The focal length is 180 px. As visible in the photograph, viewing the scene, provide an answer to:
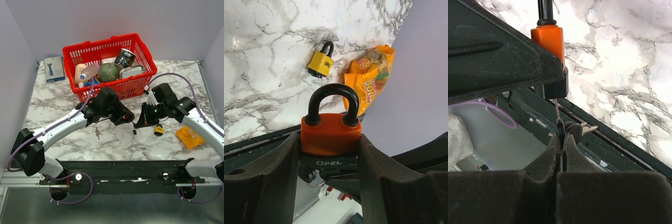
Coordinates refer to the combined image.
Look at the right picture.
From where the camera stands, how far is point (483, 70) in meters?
0.097

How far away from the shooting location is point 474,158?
87.4 cm

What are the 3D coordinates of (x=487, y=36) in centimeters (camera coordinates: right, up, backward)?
(-3.6, 3.7, -9.3)

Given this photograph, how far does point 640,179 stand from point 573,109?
0.346 meters

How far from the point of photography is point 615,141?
341mm

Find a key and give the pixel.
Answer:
[557, 114]

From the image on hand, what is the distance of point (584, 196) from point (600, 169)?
1.237 feet

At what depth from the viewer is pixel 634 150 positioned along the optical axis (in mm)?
322

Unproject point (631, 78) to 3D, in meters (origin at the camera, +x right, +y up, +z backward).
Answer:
(0.109, 0.051, -0.272)

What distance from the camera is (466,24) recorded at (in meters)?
0.090

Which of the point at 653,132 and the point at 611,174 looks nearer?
the point at 611,174

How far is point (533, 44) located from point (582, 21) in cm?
22.4

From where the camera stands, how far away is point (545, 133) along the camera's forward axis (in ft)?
1.500

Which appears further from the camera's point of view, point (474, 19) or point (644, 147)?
point (644, 147)

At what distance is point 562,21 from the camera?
0.308m

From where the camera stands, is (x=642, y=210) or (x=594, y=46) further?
(x=594, y=46)

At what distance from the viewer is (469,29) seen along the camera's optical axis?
0.091 m

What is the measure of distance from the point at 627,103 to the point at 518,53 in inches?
9.31
